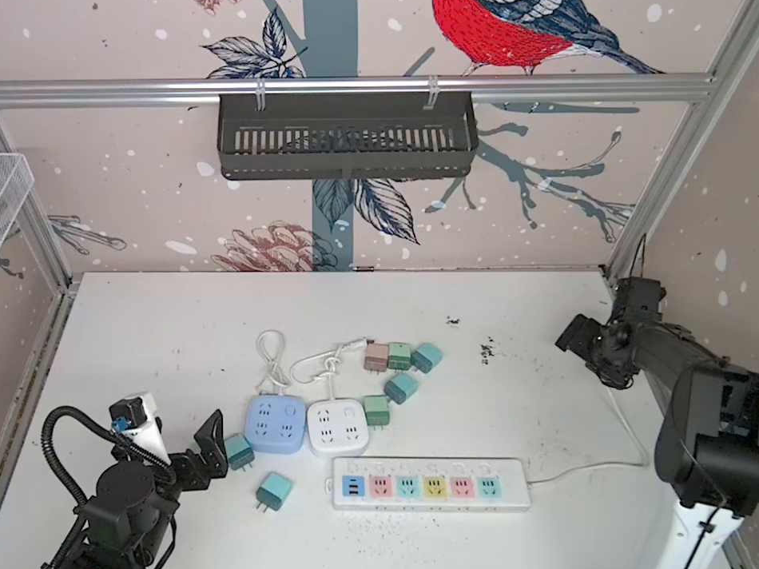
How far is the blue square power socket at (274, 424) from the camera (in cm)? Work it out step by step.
True span ≈ 10.7 cm
Endpoints: (274, 393), (274, 456)
Span in the image = 456 − 393 = 63 px
Focal length ≈ 580 px
Distance = focal length × true span ÷ span in the image = 580 × 10.7 ÷ 63 = 98.5 cm
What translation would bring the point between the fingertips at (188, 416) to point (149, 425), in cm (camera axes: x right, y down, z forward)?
-2.3, -0.7, -10.9
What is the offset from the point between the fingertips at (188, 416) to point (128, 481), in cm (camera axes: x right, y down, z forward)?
-2.2, 3.5, -19.7
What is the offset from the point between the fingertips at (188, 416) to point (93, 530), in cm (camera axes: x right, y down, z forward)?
-5.3, 8.1, -20.7
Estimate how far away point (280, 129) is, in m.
0.959
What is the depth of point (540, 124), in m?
1.020
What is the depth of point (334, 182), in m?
1.125
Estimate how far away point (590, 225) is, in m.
1.188
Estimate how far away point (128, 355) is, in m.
1.110
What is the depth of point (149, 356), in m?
1.105
